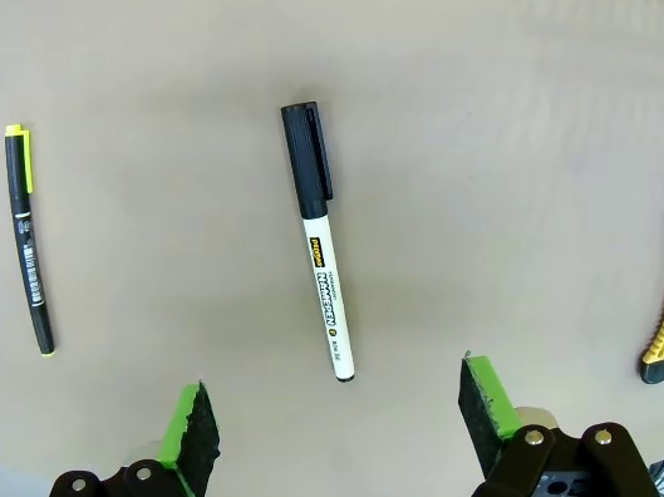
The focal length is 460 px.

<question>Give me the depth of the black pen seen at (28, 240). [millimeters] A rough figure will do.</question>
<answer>roughly 205 mm</answer>
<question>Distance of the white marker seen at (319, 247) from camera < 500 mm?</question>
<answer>yes</answer>
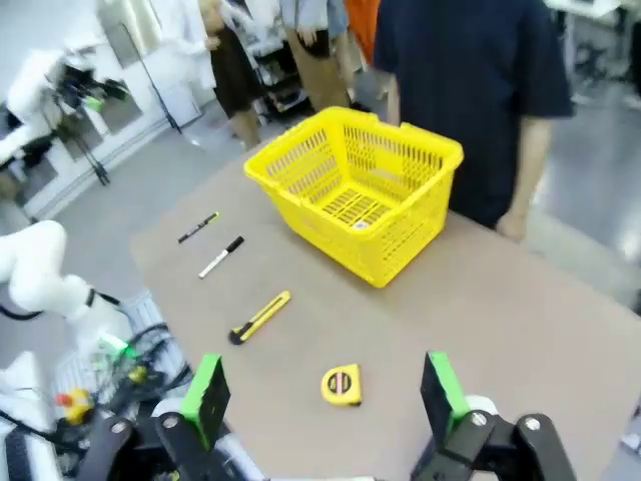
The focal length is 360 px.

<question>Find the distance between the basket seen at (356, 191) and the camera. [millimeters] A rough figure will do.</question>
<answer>roughly 837 mm</answer>
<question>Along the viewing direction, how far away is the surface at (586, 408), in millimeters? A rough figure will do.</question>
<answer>roughly 394 mm</answer>
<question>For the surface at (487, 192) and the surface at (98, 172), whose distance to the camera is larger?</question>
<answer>the surface at (98, 172)</answer>
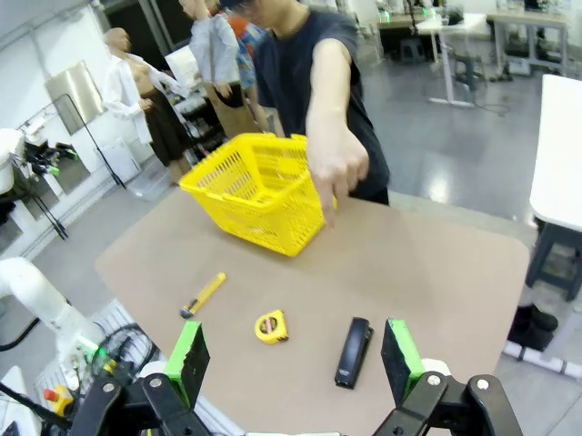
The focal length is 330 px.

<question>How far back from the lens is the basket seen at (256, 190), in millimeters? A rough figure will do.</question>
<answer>roughly 992 mm</answer>
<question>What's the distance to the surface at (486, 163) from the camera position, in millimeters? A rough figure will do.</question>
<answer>roughly 2218 mm</answer>
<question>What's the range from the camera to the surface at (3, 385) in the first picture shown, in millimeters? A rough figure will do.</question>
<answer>roughly 243 mm</answer>
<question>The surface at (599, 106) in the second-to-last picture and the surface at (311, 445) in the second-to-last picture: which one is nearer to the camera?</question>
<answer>the surface at (311, 445) in the second-to-last picture</answer>
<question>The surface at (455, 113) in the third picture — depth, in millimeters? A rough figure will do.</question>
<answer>roughly 2895 mm</answer>
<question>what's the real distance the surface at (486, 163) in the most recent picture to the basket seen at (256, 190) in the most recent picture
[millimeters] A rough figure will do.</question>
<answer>roughly 2066 mm</answer>
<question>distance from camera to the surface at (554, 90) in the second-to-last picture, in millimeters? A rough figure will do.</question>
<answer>roughly 526 mm</answer>
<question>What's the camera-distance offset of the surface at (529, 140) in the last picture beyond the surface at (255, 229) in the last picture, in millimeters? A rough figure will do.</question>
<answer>roughly 1510 mm</answer>
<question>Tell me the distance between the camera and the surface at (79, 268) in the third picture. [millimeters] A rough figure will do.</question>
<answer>roughly 2721 mm</answer>
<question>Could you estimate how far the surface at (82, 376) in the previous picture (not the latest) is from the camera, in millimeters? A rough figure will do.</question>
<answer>roughly 863 mm</answer>
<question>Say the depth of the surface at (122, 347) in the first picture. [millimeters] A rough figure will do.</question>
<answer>roughly 231 mm</answer>
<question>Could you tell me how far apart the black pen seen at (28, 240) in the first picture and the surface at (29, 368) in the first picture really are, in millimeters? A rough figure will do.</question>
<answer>roughly 93 mm</answer>
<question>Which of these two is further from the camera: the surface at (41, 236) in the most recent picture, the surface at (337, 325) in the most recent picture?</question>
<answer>the surface at (41, 236) in the most recent picture</answer>
